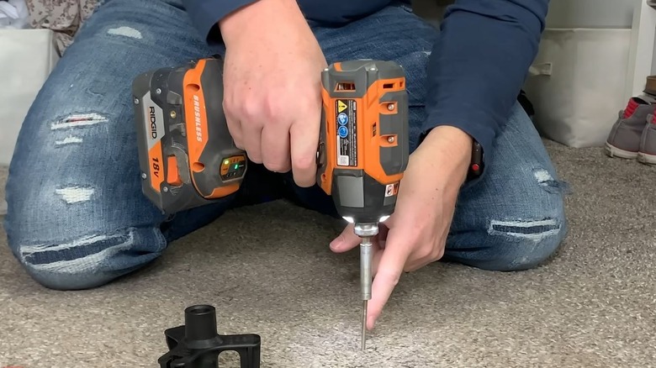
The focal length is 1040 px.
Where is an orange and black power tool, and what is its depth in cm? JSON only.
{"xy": [220, 165], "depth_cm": 101.8}
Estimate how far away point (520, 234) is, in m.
1.14
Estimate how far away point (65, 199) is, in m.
1.11
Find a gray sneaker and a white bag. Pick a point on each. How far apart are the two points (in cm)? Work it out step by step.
Gray sneaker: pixel (628, 129), depth ≈ 174.4 cm
White bag: pixel (579, 84), depth ≈ 185.9 cm
Difference across the image ≈ 10.4 cm
Depth difference = 185.9 - 174.4 = 11.5 cm
Total distance = sqrt(difference across the image^2 + depth difference^2) = sqrt(10.4^2 + 11.5^2) = 15.5 cm
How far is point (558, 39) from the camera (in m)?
1.91
